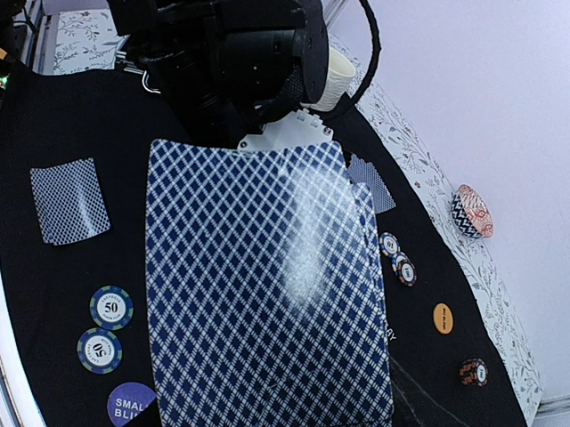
Between the spot at (356, 297) and the spot at (357, 316), what's the distance (cm)?
0.5 cm
How much deeper does the spot at (150, 39) sit in the image than the spot at (357, 316) (cm)?
8.7 cm
please estimate depth for the spot at (506, 122)
Use cm.
48.8 cm
Give the depth of the spot at (66, 180) relative to the camera. Use cm.
24.8 cm
Is it the spot at (409, 182) or the spot at (356, 297) that's farther from the camera?
the spot at (409, 182)
What's the straight distance from the spot at (506, 122) over to the spot at (150, 39) (cm)?
63.3 cm
Depth to the spot at (240, 216), please. Use cm.
7.7 cm
How far is the spot at (66, 180) to the spot at (409, 182) (cm)?
52.3 cm
